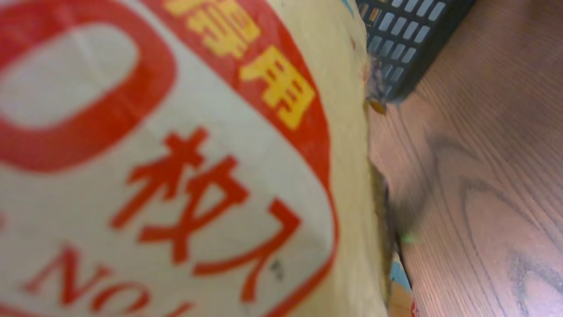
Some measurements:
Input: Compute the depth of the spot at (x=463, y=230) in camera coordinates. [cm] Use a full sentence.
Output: The z-distance from the camera to the spot at (x=463, y=230) is 35.6 cm.
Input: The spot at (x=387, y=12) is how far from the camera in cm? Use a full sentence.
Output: The depth of the spot at (x=387, y=12) is 42.4 cm.
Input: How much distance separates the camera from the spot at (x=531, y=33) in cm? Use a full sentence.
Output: The spot at (x=531, y=33) sits 33.0 cm from the camera.
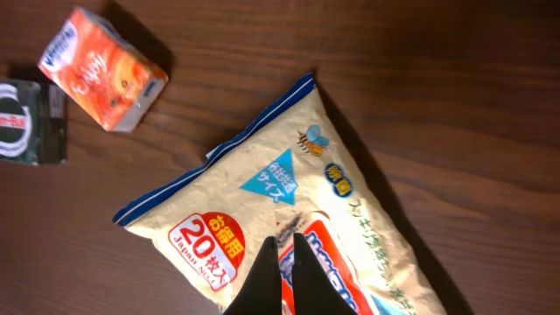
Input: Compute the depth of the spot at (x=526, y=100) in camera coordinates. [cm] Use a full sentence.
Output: The z-distance from the camera to the spot at (x=526, y=100) is 15.5 cm.
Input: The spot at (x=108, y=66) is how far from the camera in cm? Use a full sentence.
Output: The depth of the spot at (x=108, y=66) is 18.3 cm.
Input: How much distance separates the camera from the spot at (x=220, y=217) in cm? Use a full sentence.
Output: The spot at (x=220, y=217) sits 15.0 cm from the camera.
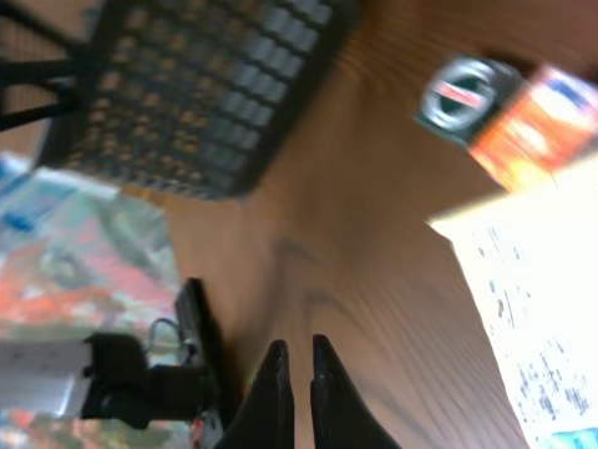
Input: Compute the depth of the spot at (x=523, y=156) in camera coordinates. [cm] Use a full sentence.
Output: The z-distance from the camera to the spot at (x=523, y=156) is 25.8 cm.
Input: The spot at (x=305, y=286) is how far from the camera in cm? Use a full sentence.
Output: The depth of the spot at (x=305, y=286) is 43.9 cm.
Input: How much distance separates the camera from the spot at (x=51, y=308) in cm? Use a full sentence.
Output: The spot at (x=51, y=308) sits 100.3 cm from the camera.
